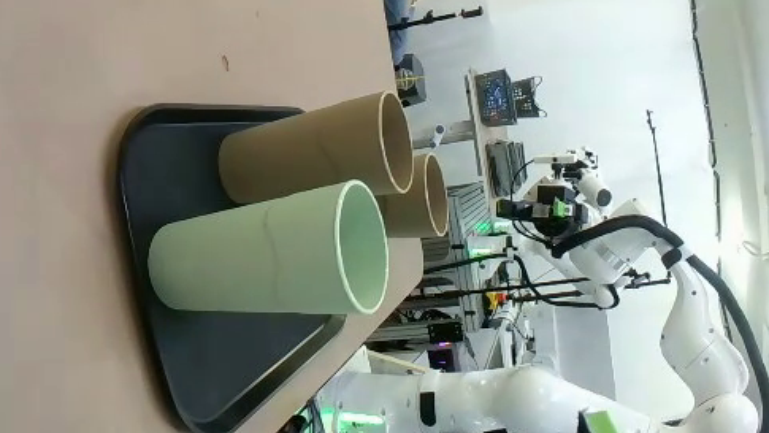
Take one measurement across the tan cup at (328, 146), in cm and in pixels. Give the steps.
True size ~ 16.8 cm
Endpoints: (220, 153), (409, 141)
Apparent size = sqrt((409 - 220)**2 + (153 - 141)**2) = 189 px
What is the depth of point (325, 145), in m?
0.442
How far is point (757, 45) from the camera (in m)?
3.352
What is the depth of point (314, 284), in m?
0.341
